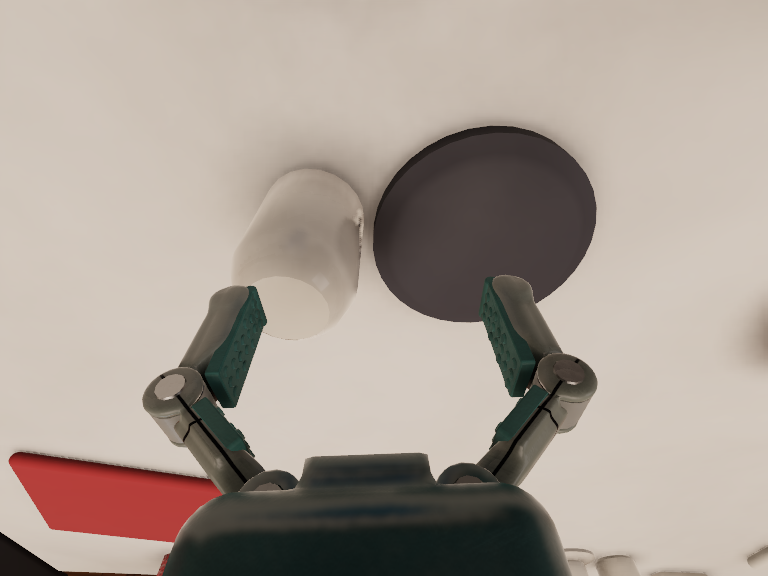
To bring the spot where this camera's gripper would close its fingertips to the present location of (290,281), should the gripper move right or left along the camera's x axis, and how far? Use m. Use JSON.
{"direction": "left", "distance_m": 0.037}

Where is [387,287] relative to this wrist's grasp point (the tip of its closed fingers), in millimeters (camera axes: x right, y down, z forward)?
(7, -3, 166)

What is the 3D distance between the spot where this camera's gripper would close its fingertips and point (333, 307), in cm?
5.7

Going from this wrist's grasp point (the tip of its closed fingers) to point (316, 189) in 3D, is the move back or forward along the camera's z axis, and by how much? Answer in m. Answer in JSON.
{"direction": "forward", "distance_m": 0.082}

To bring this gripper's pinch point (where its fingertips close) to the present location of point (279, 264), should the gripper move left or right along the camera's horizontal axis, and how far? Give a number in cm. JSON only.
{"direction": "left", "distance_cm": 4.1}

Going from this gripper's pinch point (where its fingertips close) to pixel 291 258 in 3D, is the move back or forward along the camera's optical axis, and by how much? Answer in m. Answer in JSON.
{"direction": "forward", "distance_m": 0.040}

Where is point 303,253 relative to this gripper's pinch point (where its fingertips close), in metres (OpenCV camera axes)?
(-0.031, -0.018, 0.043)

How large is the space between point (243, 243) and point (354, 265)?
0.053 meters

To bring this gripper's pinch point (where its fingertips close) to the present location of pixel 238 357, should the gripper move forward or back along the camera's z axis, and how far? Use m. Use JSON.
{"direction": "back", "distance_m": 0.019}

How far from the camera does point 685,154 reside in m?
0.221

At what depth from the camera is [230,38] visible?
0.185 m

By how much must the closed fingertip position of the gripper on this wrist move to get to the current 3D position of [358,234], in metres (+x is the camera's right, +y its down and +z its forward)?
(-0.010, -0.033, 0.089)

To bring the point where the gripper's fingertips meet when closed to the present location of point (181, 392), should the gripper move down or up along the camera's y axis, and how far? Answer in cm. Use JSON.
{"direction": "down", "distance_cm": 2.1}

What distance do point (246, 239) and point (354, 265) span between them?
5.2cm

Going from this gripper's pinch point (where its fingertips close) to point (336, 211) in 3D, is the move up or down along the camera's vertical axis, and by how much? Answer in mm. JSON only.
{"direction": "up", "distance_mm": 43}

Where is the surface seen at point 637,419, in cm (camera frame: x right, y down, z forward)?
(27.5, 14.2, 40.2)

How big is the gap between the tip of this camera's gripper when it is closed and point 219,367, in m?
0.049

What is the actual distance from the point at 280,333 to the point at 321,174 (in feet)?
0.318

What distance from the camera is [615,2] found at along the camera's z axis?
0.575 ft

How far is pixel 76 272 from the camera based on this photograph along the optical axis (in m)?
0.278
